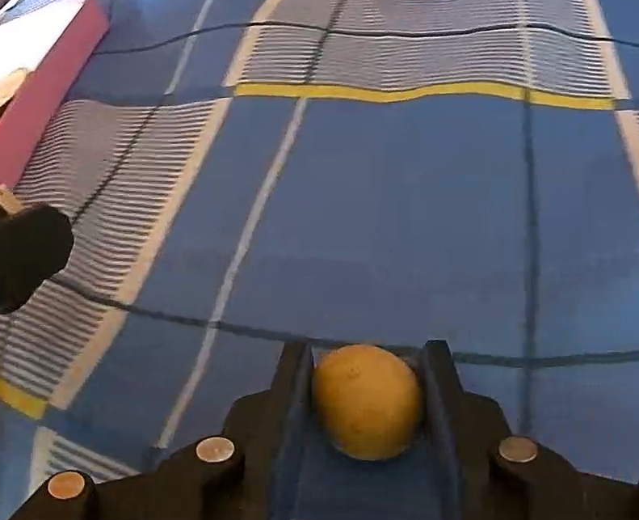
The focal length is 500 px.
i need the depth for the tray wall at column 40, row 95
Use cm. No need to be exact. 23cm
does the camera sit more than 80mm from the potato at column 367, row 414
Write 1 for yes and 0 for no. 1
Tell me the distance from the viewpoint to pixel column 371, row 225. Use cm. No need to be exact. 16cm
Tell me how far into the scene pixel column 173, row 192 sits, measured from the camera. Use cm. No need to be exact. 19cm
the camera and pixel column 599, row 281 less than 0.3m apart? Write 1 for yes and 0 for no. 1
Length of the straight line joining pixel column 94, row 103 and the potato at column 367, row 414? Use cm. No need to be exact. 22cm
